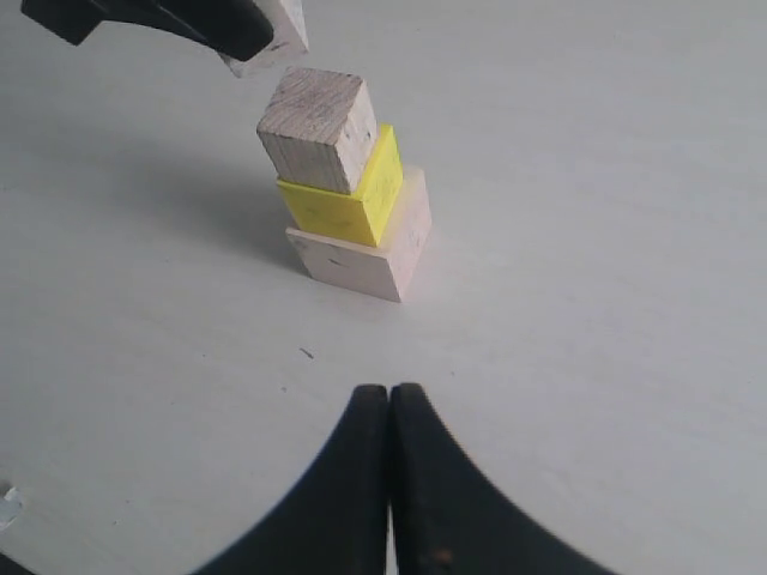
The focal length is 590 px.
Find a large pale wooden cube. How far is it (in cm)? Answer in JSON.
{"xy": [379, 272], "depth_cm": 43.2}
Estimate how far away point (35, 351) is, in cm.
51.5
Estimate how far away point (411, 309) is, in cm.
47.0
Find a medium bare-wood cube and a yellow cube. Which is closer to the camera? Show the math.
Medium bare-wood cube: at (318, 126), depth ~ 32.2 cm
Yellow cube: at (355, 218), depth ~ 37.9 cm
Compare the depths: 32.2 < 37.9
Closer: medium bare-wood cube
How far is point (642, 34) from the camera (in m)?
0.558
